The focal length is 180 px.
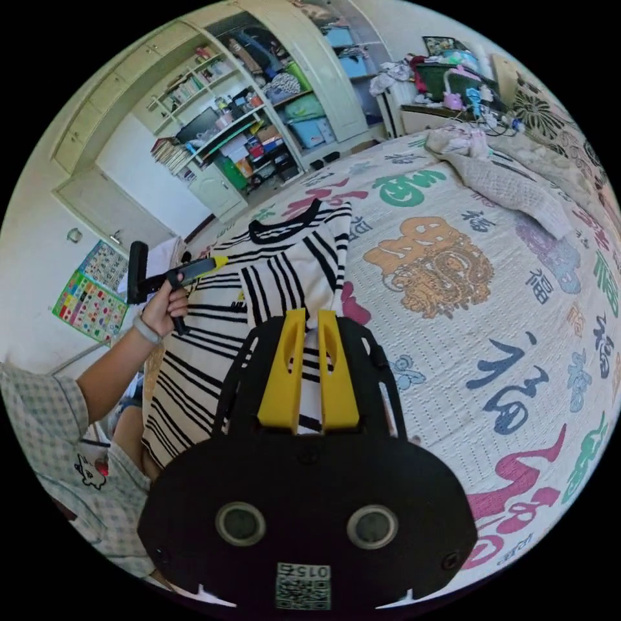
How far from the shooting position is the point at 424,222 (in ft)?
0.76

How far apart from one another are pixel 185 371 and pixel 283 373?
0.36 m

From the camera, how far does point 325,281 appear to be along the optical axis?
0.26m

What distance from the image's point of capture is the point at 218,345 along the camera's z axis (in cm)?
30.0

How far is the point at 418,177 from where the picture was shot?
268 mm

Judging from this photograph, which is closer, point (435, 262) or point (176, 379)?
point (435, 262)

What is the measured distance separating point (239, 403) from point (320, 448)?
0.04 metres

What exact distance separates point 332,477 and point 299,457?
11 millimetres

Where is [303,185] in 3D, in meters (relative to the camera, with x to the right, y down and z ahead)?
(-0.023, -0.380, 0.454)

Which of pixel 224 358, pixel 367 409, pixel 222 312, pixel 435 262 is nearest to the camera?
pixel 367 409

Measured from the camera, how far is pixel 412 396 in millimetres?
151

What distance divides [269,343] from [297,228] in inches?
12.53

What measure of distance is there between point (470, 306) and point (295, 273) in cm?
25.3

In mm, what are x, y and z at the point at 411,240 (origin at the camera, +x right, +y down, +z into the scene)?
(146, -109, 229)

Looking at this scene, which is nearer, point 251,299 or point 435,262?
point 435,262

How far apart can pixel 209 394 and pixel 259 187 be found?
2.38 meters

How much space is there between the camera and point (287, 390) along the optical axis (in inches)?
2.72

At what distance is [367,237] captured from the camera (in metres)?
0.26

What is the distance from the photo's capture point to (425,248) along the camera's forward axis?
214mm

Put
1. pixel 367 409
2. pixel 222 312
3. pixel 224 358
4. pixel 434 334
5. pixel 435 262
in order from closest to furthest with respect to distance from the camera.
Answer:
1. pixel 367 409
2. pixel 434 334
3. pixel 435 262
4. pixel 224 358
5. pixel 222 312

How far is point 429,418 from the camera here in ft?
0.44

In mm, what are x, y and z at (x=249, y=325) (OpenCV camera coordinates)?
(-101, 17, 284)
